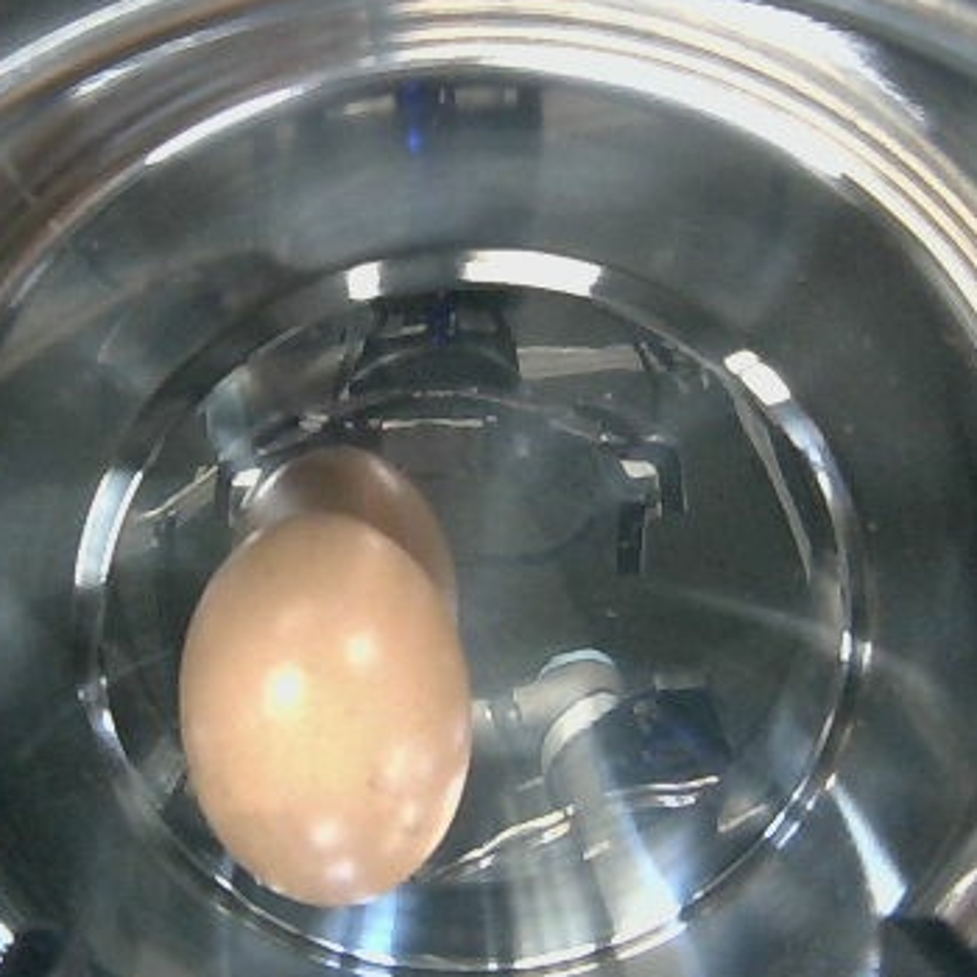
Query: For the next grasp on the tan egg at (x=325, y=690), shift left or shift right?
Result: left
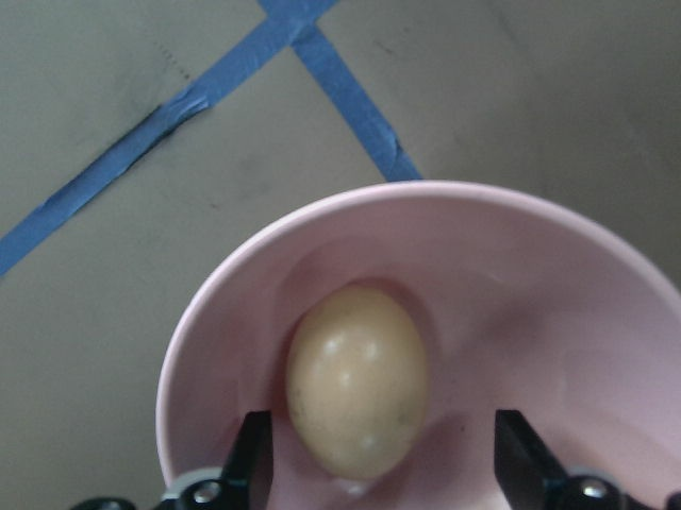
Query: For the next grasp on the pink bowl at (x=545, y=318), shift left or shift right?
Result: right
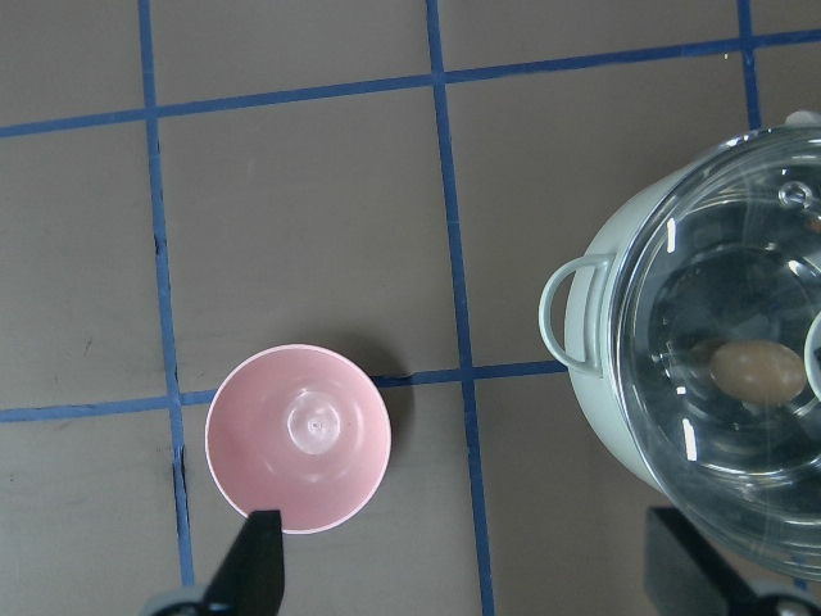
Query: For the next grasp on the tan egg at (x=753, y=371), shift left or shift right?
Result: right
